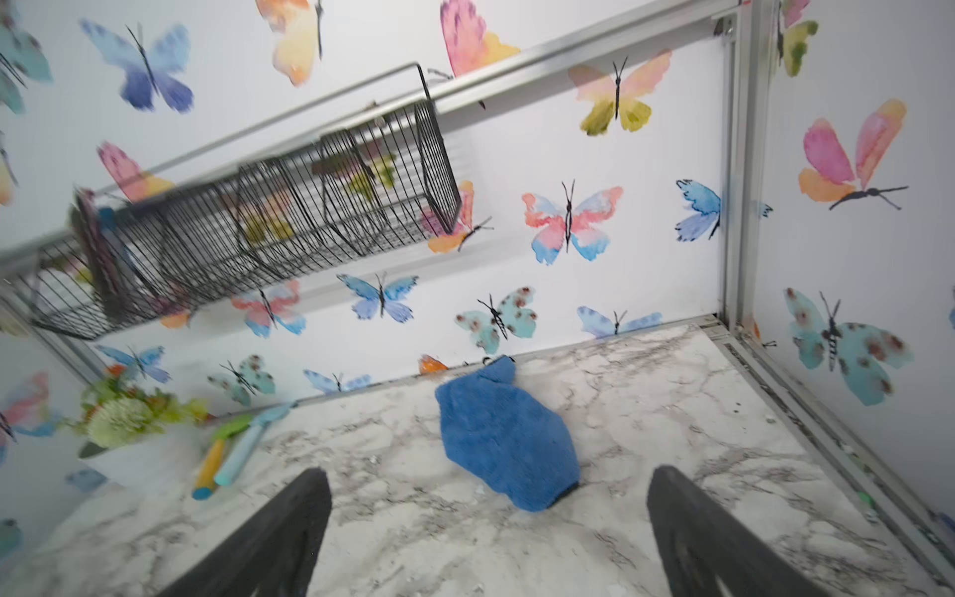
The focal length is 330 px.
The rag at (507, 444) lies ahead of the gripper tips, along the gripper axis, by 0.231m.
To reach the rag at (507, 444), the hand has to go right.
